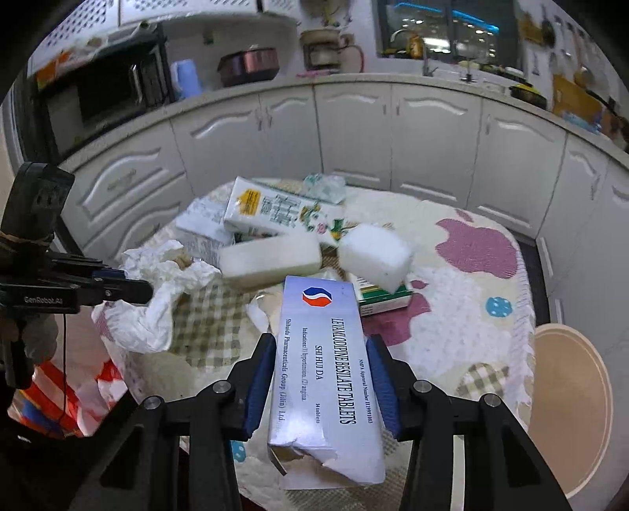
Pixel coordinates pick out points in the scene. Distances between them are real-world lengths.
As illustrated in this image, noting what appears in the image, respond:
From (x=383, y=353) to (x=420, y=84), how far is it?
4.184 ft

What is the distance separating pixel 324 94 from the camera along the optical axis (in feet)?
3.546

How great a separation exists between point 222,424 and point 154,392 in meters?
0.185

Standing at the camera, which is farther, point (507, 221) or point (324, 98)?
point (324, 98)

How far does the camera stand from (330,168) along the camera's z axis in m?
1.449

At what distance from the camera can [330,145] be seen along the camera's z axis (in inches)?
52.07

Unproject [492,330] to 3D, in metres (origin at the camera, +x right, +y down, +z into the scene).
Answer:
(0.166, 0.048, 0.181)

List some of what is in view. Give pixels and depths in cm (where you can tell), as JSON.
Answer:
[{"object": "green box", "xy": [385, 301], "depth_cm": 20.0}, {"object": "white tablet box", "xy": [320, 353], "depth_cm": 11.0}, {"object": "patterned tablecloth", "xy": [471, 275], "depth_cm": 23.3}, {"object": "red-and-white bag", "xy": [59, 397]}]

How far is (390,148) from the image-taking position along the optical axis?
3.752 feet

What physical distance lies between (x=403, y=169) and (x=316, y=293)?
1.304m

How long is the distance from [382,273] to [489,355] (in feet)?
0.408

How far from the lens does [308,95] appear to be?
1080 millimetres

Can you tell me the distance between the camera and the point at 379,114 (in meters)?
1.028

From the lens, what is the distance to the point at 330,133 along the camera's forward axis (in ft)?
4.138

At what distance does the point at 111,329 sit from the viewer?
135 mm

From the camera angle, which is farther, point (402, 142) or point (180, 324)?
point (402, 142)

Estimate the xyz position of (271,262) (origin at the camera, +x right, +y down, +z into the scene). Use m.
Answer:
(-0.038, -0.014, 0.203)

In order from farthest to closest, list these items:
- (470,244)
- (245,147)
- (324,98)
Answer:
(324,98) > (245,147) > (470,244)
